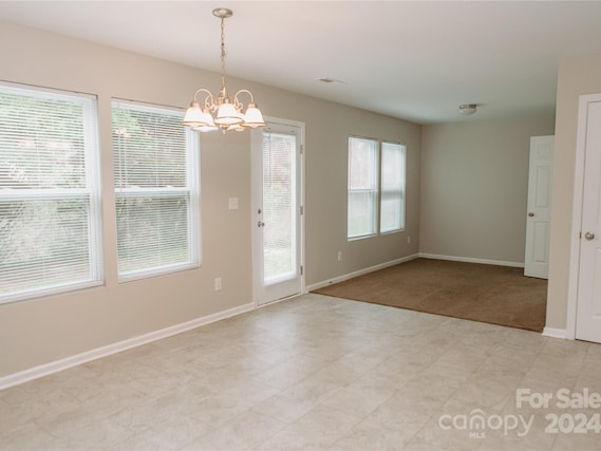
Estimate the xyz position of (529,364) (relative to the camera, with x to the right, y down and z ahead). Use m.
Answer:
(1.70, 1.04, 3.37)

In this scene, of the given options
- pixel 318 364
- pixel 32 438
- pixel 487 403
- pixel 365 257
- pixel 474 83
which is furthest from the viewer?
pixel 365 257

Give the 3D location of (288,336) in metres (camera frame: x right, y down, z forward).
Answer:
(-0.10, 0.98, 3.96)

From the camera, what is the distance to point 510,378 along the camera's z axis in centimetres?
313

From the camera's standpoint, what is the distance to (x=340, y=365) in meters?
3.33

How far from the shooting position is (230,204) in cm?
448

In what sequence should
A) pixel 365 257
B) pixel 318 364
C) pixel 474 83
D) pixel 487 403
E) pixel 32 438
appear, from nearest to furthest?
pixel 32 438 < pixel 487 403 < pixel 318 364 < pixel 474 83 < pixel 365 257

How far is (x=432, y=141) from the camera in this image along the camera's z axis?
810 centimetres

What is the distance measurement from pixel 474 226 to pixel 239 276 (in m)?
4.83

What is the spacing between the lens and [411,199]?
8031 mm

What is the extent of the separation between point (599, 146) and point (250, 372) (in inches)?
130

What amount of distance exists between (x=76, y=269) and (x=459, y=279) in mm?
5000

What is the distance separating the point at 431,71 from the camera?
4.26 metres

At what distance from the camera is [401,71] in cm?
426

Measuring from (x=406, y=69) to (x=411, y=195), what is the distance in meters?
4.07

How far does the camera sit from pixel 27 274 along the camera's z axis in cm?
305

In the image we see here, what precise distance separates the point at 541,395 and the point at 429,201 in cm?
565

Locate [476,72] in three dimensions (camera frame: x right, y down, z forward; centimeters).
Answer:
(168, -146, 431)

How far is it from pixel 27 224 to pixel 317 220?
11.1ft

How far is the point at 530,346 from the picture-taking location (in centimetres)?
374

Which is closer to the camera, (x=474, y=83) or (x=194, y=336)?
(x=194, y=336)

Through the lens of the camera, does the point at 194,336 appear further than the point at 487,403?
Yes

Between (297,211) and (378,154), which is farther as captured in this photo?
(378,154)
